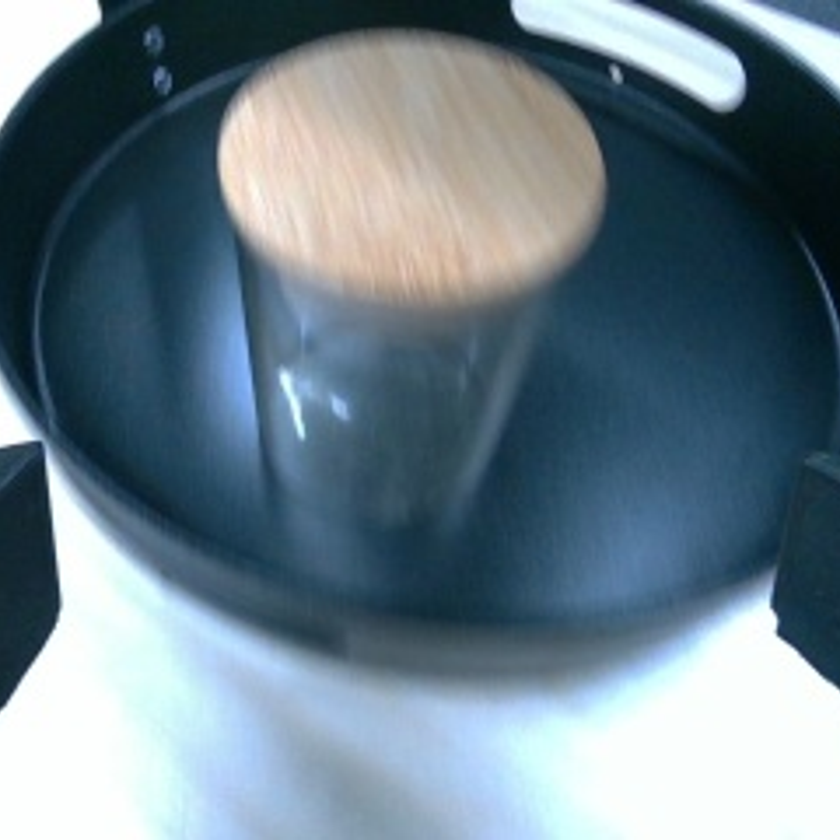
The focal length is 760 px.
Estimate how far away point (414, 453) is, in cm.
16.9
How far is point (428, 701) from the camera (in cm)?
16.9
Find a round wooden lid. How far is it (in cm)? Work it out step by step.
Pixel: (411, 173)
Opposite edges: (222, 169), (603, 169)
Apparent size = 603 - 222 = 381 px
True size ~ 7.1 cm
Depth = focal length * true size / apparent size = 760 * 7.1 / 381 = 14.2 cm
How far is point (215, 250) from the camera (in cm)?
23.7
